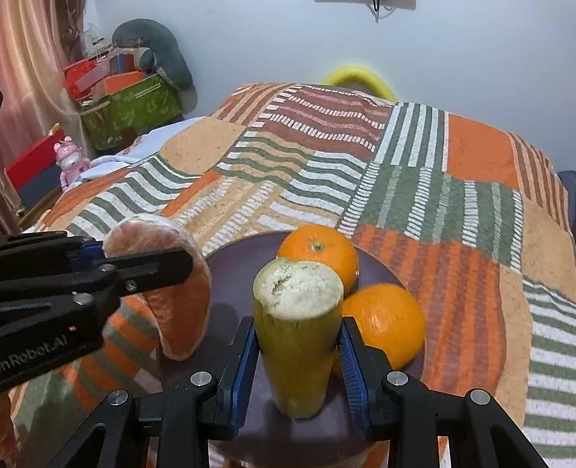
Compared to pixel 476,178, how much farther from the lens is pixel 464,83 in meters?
~0.556 m
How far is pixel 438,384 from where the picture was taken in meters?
~0.157 m
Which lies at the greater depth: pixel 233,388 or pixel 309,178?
Pixel 309,178
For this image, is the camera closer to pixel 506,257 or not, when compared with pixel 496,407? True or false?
False
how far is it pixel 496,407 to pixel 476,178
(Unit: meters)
~0.339 m
